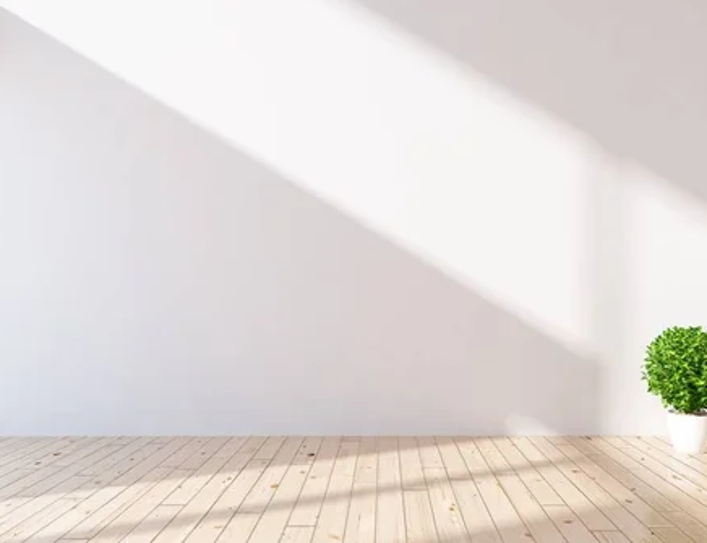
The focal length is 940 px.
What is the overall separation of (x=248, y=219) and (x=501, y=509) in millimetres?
2349

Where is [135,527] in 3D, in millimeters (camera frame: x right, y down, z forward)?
(-763, 897, 3293)

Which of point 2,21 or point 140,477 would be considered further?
point 2,21

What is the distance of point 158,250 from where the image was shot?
520 cm

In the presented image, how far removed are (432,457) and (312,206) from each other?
156 cm

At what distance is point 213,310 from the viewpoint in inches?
204

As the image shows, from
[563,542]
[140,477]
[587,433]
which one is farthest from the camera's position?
[587,433]

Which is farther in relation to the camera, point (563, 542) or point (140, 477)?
point (140, 477)

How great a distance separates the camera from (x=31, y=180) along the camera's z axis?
5.19 meters

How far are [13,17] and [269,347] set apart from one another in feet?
7.49

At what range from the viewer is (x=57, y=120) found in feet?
17.1

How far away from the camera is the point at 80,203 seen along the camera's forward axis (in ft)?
17.1

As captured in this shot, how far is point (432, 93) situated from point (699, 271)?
179cm

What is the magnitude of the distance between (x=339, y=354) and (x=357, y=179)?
97cm

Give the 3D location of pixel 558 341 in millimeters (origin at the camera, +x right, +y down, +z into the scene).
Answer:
(1139, 387, 5165)

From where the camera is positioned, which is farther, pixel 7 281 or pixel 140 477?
pixel 7 281

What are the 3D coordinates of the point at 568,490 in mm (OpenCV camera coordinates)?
(895, 912, 3858)

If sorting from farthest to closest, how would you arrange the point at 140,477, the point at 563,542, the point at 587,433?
the point at 587,433 > the point at 140,477 > the point at 563,542

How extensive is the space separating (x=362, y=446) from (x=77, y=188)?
6.88ft

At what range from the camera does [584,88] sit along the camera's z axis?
5.19 metres

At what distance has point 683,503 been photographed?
363 cm

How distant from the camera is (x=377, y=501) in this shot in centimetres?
365

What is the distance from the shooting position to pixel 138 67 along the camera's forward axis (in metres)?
5.23
